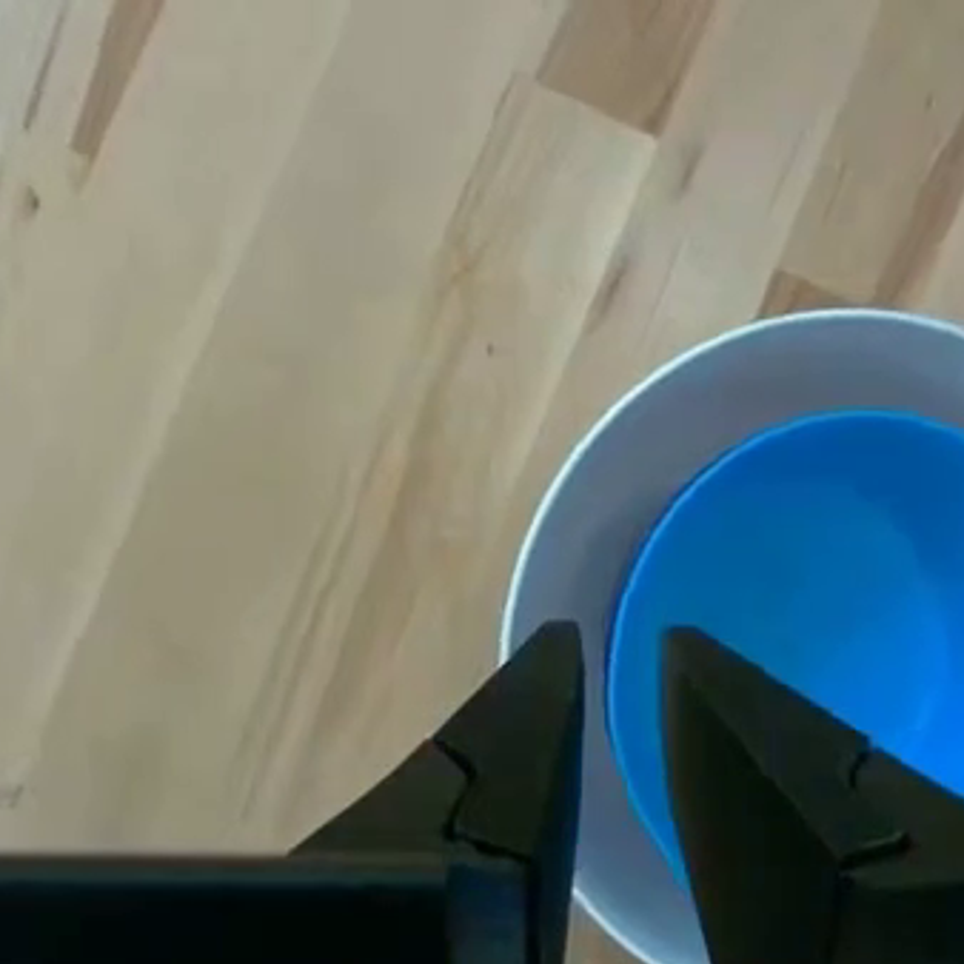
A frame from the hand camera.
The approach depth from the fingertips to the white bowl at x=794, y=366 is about 11.5 centimetres.
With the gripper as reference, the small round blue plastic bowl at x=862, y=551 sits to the right.
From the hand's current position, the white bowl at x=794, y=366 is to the right.
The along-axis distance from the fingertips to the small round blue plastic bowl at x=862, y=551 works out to 14.1 centimetres.
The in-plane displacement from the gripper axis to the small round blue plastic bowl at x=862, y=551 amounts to 7.7 centimetres to the right and 3.9 centimetres down.
